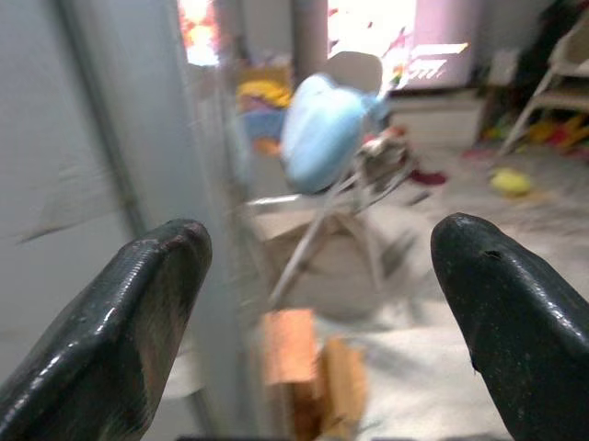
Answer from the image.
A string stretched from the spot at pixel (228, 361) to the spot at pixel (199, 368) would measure 2 cm.
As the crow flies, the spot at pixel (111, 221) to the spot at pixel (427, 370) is 98 cm.
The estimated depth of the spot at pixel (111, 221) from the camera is 18 cm.
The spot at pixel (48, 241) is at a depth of 18 cm.
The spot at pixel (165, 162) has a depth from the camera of 18 cm.
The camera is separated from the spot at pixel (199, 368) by 25 cm.
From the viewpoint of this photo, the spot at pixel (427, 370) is 97 cm away.
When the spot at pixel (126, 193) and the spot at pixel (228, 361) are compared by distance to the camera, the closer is the spot at pixel (126, 193).
